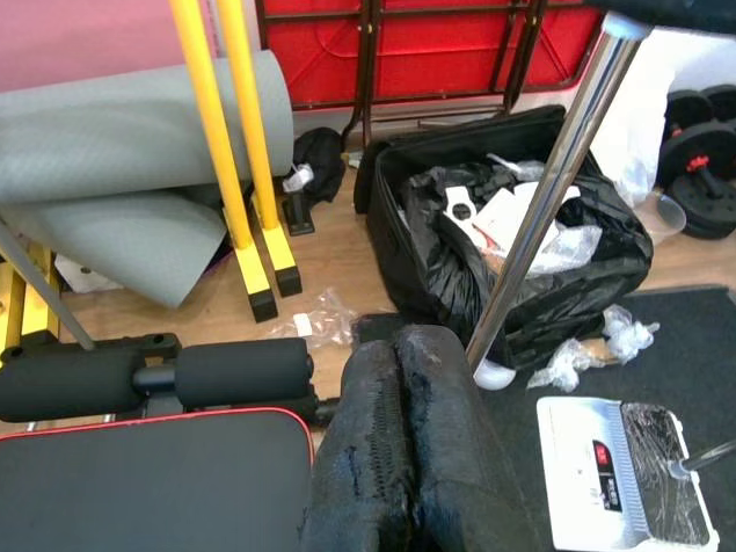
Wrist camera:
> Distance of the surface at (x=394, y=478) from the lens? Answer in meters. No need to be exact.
0.06
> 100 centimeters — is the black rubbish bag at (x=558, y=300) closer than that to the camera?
Yes
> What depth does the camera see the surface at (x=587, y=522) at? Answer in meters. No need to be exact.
0.75
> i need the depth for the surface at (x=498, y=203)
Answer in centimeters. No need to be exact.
93
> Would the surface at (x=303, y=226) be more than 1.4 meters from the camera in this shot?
No
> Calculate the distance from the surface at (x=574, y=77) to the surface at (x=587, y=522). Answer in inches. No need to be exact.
40
